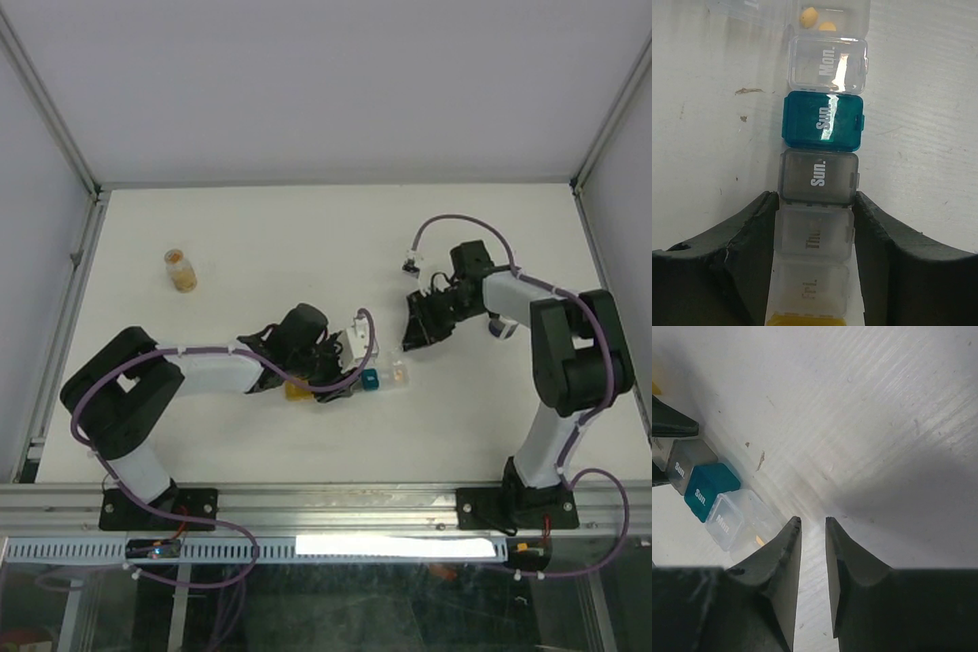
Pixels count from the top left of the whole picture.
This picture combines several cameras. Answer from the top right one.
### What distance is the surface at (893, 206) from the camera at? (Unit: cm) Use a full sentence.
The surface at (893, 206) appears at a camera distance of 15.7 centimeters.

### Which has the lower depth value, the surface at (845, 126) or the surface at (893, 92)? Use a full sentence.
Of the surface at (845, 126) and the surface at (893, 92), nearest the camera position is the surface at (845, 126).

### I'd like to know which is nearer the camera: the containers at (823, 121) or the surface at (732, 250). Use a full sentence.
In the comparison between the containers at (823, 121) and the surface at (732, 250), the closer to the camera is the surface at (732, 250).

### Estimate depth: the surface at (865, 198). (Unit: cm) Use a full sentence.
Judging by eye, the surface at (865, 198) is 13.0 centimeters from the camera.

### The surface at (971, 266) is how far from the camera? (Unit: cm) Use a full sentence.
The depth of the surface at (971, 266) is 4.0 centimeters.

